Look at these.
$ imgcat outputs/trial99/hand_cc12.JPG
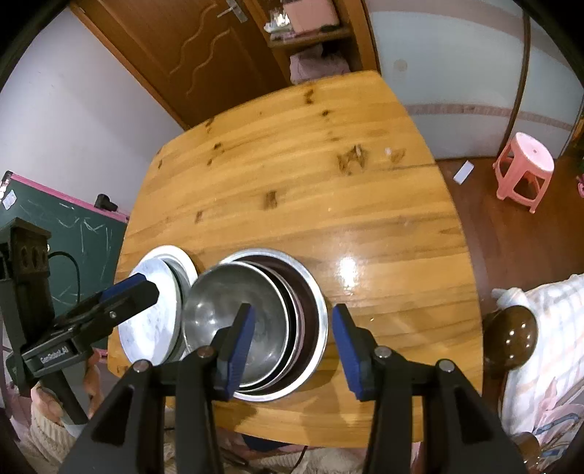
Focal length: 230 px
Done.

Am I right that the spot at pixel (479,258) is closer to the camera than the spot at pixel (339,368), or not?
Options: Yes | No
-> No
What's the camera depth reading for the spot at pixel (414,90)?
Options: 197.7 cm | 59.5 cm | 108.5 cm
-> 59.5 cm
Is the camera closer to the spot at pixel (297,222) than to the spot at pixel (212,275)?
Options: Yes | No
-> No
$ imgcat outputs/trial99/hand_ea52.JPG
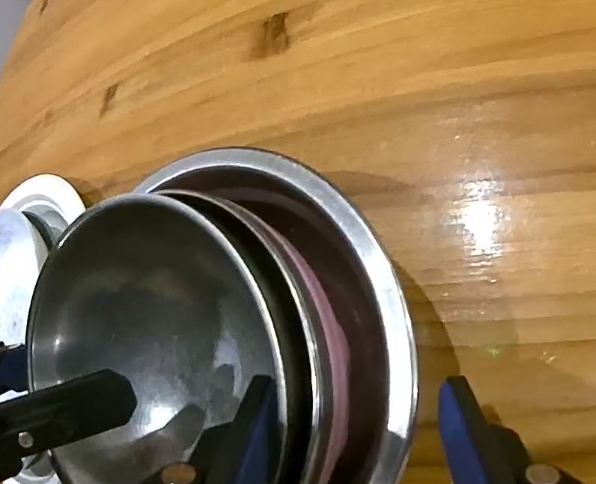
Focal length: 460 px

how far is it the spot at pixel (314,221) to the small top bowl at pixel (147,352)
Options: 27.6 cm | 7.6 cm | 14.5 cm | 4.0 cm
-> 7.6 cm
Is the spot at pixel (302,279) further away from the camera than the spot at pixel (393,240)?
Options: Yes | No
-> No
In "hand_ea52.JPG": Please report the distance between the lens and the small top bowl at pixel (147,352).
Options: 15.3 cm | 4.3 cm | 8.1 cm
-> 15.3 cm
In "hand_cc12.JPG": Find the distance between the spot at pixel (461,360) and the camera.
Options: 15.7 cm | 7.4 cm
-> 15.7 cm
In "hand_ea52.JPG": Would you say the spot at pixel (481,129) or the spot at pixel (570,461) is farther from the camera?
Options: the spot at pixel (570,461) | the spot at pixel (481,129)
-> the spot at pixel (481,129)
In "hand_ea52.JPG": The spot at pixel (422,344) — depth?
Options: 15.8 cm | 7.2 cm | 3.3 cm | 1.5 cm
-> 15.8 cm
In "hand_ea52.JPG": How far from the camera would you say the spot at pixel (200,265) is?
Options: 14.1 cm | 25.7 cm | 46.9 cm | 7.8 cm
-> 14.1 cm
